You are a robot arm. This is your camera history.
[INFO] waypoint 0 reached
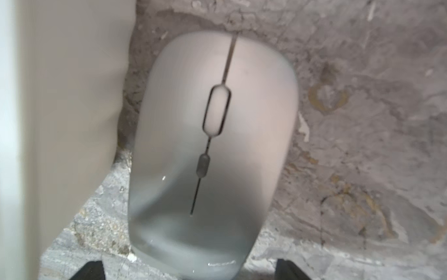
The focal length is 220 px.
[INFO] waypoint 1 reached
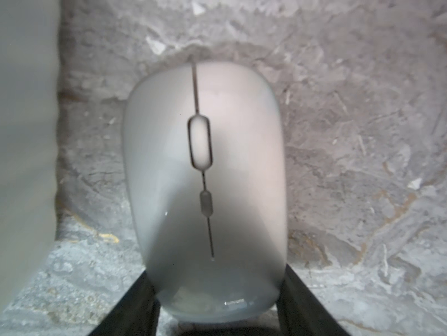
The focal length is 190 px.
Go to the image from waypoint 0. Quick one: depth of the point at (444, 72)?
About 90 mm.

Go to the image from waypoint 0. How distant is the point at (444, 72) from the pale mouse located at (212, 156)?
About 85 mm.

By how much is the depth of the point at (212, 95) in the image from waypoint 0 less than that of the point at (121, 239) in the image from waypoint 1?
22 mm.

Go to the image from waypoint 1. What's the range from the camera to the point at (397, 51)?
About 75 mm.

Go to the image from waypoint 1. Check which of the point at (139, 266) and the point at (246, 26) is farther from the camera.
The point at (139, 266).

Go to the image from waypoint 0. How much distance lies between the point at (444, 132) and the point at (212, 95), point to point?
About 89 mm.

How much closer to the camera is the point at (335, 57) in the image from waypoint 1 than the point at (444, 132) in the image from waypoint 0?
22 mm.

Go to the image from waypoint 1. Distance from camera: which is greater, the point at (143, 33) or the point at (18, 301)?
The point at (18, 301).

